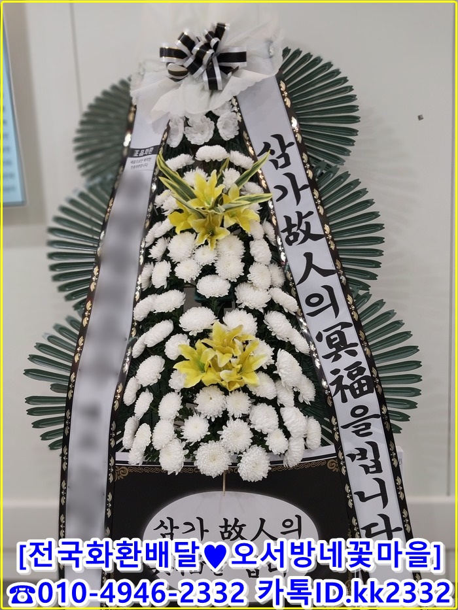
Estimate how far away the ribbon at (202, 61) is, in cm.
118.0
